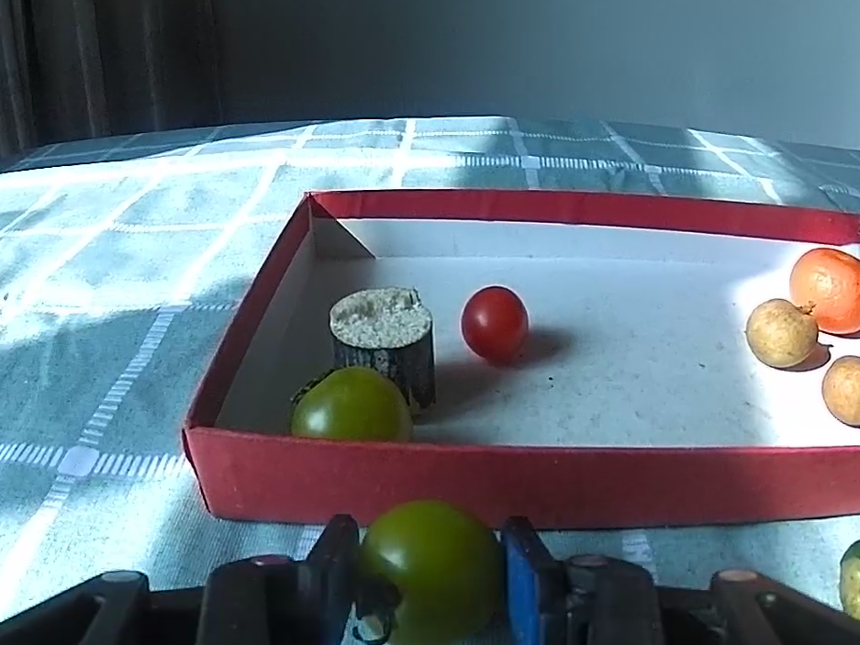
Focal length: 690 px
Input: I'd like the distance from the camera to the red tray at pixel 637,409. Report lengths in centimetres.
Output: 23.6 centimetres
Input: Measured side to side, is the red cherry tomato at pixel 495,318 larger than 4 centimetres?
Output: no
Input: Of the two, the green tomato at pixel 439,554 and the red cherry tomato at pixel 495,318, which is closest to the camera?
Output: the green tomato
